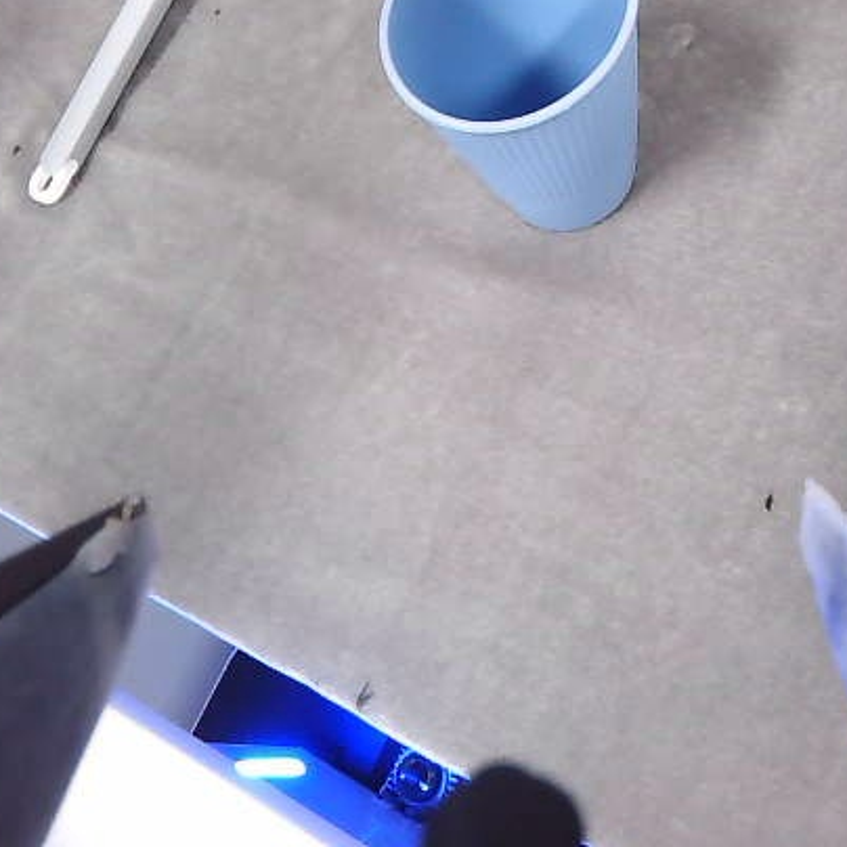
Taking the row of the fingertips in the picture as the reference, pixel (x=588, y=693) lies below it.
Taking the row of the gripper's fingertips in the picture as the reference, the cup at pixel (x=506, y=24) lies above it.
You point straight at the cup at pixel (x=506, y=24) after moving 0.7 cm to the right and 5.5 cm up.
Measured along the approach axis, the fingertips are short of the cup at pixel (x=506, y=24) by 25.6 cm.
